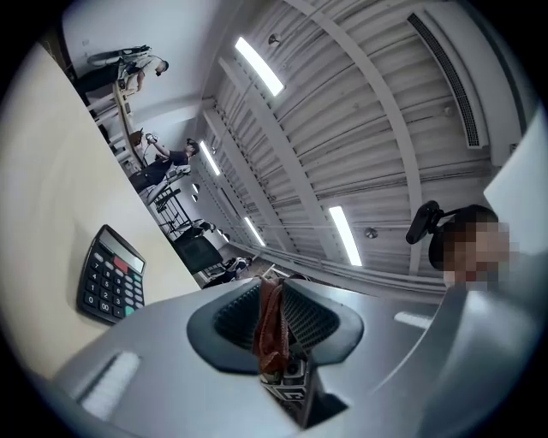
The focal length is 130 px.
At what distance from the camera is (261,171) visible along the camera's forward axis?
328.5 centimetres

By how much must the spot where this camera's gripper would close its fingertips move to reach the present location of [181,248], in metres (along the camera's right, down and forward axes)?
(-0.958, 0.286, 1.070)

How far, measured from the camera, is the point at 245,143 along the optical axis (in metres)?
3.066

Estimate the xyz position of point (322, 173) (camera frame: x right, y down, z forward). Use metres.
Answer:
(0.912, -0.786, 2.182)

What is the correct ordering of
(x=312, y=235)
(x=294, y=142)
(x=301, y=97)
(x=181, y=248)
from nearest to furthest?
(x=181, y=248) < (x=301, y=97) < (x=294, y=142) < (x=312, y=235)

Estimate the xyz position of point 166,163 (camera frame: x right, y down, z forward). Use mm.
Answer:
(-1386, -695, 1347)

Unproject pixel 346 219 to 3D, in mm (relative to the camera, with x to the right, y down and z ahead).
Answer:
(1040, 41, 1657)

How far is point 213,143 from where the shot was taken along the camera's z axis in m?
3.959

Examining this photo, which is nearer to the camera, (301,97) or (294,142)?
(301,97)

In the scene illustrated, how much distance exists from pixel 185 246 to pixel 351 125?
2.590 m

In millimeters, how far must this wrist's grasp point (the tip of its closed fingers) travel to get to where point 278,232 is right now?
3859

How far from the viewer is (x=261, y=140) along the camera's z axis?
8.751 ft

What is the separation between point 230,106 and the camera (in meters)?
2.593

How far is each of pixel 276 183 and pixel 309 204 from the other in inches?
41.72

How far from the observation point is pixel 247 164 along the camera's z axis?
347.0 centimetres

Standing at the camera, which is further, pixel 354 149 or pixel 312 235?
pixel 312 235

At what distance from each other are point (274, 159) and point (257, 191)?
3.724 ft

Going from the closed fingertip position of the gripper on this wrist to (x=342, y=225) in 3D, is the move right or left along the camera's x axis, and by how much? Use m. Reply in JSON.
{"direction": "right", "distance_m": 1.030}

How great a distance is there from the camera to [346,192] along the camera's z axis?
2064 millimetres

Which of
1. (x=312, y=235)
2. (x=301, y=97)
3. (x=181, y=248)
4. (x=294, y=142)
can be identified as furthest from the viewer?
(x=312, y=235)

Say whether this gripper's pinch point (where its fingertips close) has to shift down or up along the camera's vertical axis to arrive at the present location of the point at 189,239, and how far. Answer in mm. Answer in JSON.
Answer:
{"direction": "down", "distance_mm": 215}

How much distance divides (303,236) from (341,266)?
1.354m

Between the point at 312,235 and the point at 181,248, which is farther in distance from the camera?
the point at 312,235

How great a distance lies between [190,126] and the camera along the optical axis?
3.272 metres

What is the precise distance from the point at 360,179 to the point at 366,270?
175.3 cm

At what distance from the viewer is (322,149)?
191.8 centimetres

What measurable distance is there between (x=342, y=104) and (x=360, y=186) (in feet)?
4.119
